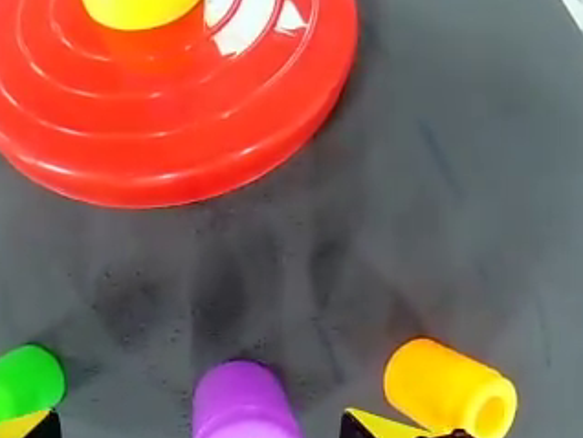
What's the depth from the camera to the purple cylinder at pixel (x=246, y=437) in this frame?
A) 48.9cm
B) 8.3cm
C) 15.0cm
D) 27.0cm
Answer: B
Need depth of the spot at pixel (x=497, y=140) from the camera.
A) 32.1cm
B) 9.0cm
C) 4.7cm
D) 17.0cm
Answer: D
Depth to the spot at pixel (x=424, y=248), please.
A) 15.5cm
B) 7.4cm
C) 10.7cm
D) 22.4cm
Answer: A
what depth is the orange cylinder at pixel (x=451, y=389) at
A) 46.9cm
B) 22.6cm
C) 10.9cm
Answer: C
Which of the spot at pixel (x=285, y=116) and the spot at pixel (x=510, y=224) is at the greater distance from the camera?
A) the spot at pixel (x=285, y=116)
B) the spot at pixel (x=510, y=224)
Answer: B
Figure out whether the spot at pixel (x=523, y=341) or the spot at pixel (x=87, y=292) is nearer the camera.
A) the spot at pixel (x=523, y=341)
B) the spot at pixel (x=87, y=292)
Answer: B
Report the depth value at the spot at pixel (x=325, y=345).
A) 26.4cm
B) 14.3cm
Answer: B
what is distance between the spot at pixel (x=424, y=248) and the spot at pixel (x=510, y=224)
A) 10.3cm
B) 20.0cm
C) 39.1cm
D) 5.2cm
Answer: D
